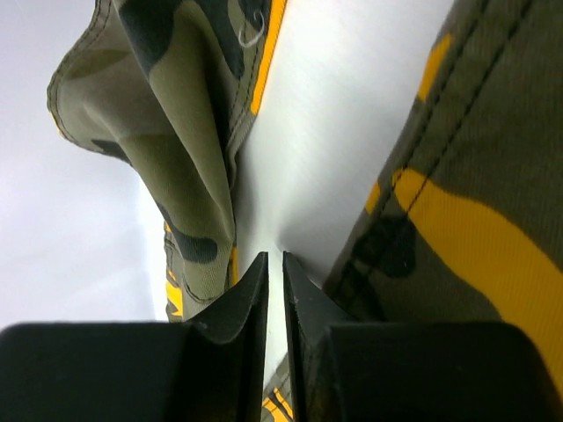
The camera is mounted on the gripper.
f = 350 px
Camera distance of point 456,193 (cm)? I'd say 7.8cm.
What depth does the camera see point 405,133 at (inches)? 3.3in or so.
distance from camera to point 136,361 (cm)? Around 3.7cm.
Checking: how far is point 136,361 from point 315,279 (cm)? Roughly 7.9cm.
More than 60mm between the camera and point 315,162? Yes
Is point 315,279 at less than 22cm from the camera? Yes
